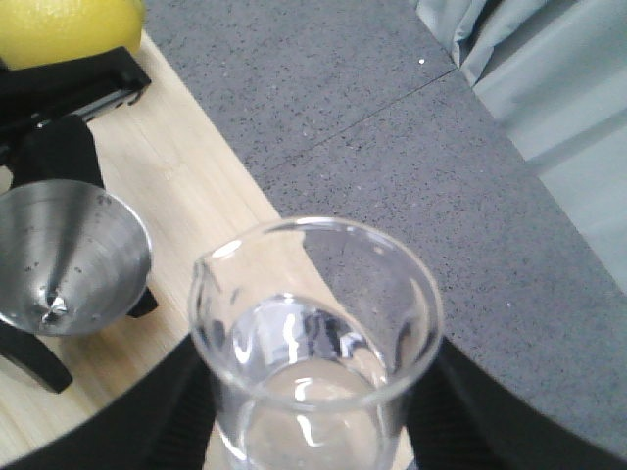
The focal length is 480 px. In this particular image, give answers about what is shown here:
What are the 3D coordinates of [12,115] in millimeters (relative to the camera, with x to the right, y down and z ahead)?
(-97, -35, 154)

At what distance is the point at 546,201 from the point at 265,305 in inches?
18.44

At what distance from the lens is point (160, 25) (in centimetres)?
36.3

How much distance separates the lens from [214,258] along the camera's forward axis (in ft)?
0.33

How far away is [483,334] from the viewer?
408 millimetres

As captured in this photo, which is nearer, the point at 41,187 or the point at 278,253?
the point at 278,253

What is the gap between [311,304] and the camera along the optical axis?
0.497 feet

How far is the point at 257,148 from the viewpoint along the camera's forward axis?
1.198ft

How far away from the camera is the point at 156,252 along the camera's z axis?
281 millimetres

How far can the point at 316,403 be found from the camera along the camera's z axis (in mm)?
82

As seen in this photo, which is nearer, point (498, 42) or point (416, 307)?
point (416, 307)

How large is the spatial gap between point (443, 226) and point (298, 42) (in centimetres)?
21.1

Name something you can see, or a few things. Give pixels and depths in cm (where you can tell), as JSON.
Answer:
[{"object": "jigger", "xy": [70, 257], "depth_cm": 14.7}, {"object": "clear glass beaker", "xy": [314, 334]}]

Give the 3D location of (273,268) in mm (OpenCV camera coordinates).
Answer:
(-10, 10, 107)

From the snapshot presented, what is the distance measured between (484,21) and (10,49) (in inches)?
17.02

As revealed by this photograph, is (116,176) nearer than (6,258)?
No

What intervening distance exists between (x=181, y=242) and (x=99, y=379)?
8.7cm

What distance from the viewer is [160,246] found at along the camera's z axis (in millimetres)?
284
